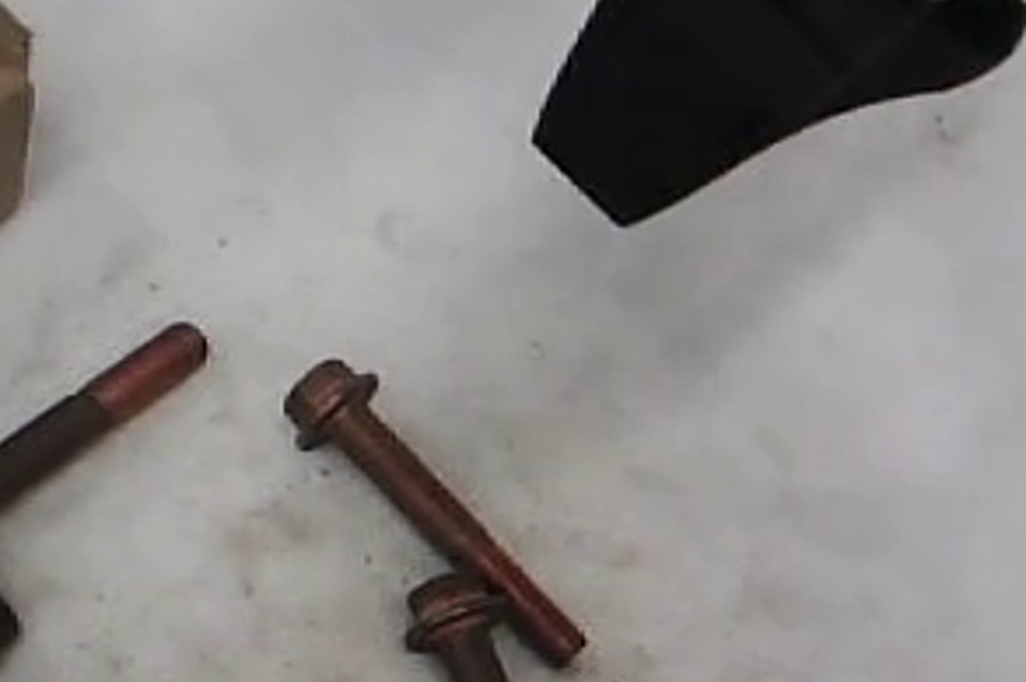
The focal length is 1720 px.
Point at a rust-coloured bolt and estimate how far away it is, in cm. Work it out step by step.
Pixel: (323, 403)
Edges: (301, 379), (549, 595)
Size in the image = sqrt((549 - 301)**2 + (595 - 379)**2) = 329 px
Real size ~ 6.3 cm
Depth = focal length * real size / size in the image = 1720 * 6.3 / 329 = 32.9 cm
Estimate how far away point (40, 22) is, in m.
0.368
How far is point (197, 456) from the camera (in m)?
0.330
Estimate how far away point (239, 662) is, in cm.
31.3
